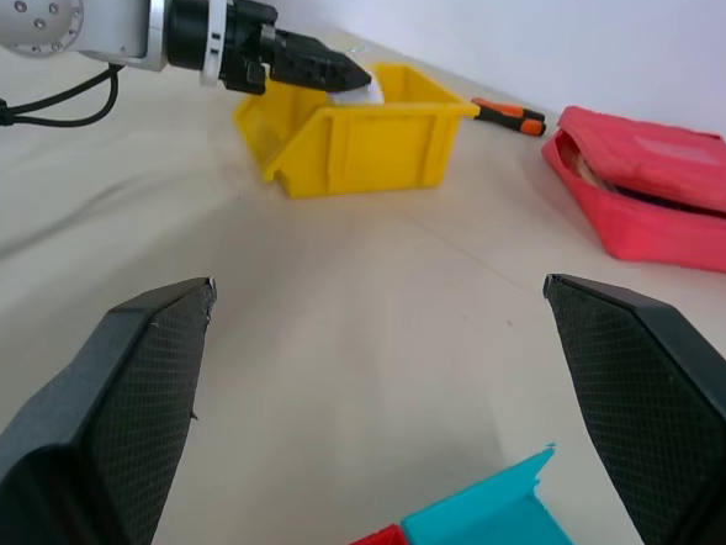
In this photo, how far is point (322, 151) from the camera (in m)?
0.386

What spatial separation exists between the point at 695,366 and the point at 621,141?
50.5cm

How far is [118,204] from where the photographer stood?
0.368 m

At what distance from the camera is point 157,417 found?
0.233 feet

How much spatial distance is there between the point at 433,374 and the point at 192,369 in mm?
203

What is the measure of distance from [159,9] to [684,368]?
1.108 ft

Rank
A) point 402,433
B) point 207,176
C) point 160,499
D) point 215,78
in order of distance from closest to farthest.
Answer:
point 160,499 < point 402,433 < point 215,78 < point 207,176

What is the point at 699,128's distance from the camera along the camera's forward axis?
622 mm

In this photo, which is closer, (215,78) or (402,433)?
(402,433)

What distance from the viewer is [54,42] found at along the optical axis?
277 millimetres

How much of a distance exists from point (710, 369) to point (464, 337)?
0.793ft

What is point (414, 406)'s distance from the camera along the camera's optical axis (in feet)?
0.838

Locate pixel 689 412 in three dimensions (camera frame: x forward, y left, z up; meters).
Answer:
(0.062, -0.041, -0.018)

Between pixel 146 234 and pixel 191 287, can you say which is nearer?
pixel 191 287

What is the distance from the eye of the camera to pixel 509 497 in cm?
19.9

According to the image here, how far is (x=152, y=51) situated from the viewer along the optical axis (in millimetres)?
310

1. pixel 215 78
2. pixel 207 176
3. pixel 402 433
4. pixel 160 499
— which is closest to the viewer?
pixel 160 499

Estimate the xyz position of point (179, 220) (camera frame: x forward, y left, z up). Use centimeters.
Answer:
(36.4, 13.8, 4.0)

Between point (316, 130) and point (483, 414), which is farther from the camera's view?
point (316, 130)

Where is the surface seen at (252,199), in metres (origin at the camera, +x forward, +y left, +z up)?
(0.404, 0.092, 0.061)

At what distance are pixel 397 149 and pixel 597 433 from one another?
0.360 metres

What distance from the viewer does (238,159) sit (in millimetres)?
457

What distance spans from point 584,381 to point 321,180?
1.114 feet
